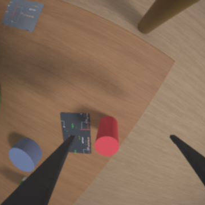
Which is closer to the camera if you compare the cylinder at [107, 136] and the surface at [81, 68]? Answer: The cylinder at [107, 136]
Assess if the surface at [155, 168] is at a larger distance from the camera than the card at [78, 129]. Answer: Yes
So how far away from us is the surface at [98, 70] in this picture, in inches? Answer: About 8.6 inches
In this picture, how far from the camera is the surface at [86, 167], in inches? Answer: About 11.0 inches
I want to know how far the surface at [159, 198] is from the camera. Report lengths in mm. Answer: About 1186 millimetres
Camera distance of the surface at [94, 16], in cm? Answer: About 19.2 centimetres
